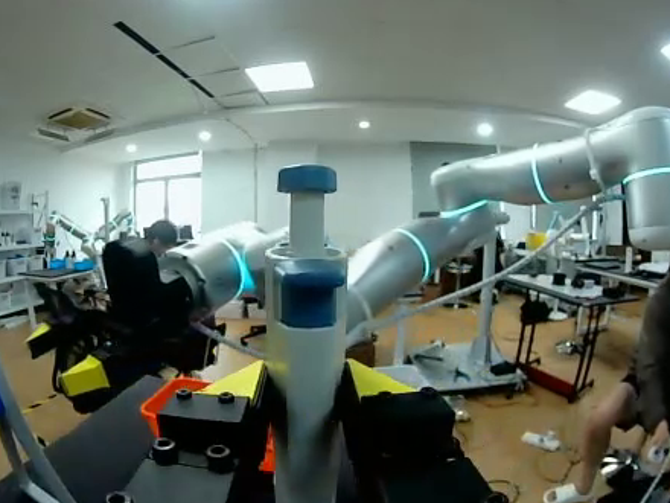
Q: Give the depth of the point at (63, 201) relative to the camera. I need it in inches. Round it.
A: 151 in
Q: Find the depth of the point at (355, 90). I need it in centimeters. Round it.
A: 336 cm
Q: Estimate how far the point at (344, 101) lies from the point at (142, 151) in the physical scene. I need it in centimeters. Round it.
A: 373 cm
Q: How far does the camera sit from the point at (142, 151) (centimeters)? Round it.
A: 480 cm
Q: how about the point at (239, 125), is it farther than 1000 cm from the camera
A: no
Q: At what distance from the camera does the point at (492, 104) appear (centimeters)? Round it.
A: 346 cm
